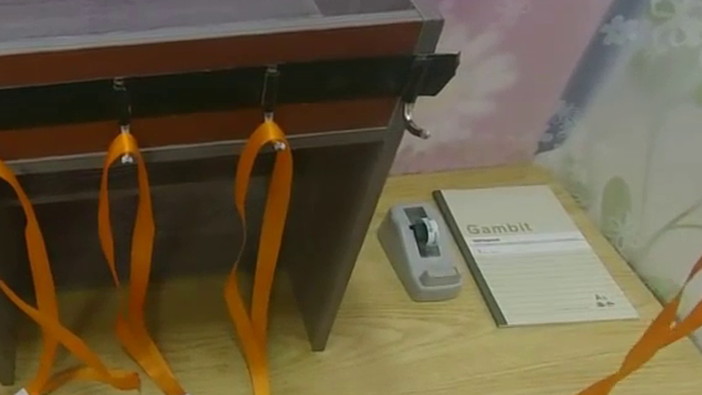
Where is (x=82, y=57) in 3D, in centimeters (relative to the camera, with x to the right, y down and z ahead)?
(-12.7, -7.6, 26.8)

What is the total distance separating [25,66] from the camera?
0.261m

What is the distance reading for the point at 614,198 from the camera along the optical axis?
2.586 ft

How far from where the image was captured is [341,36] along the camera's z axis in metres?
0.313

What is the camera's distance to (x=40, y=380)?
0.492 meters

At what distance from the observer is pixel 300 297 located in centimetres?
62.9

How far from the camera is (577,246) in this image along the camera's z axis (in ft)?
2.555

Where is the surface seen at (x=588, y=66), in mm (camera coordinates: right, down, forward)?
(253, -161, 770)

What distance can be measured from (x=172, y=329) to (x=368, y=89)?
0.380m

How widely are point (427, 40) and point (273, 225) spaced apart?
16.1 centimetres

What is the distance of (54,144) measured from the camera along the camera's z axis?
0.344 metres

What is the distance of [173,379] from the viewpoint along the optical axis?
54.8cm

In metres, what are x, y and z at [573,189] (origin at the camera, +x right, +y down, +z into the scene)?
(0.261, -0.010, 0.837)

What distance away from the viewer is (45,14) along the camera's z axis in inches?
16.63
